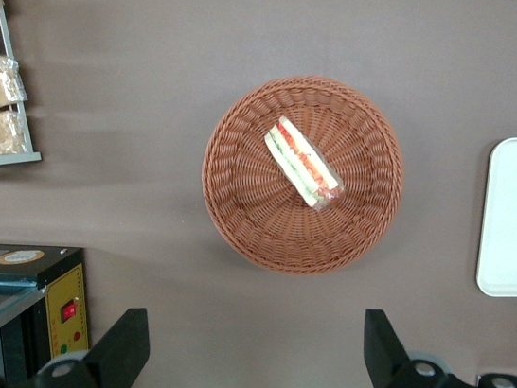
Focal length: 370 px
<question>From the round reddish-brown wicker basket at pixel x=238, y=202, is the gripper toward the left or right edge of the image?</question>
<answer>right</answer>
<question>State whether the fingertips appear to the right or left of the sandwich in the image.</question>
<answer>left</answer>
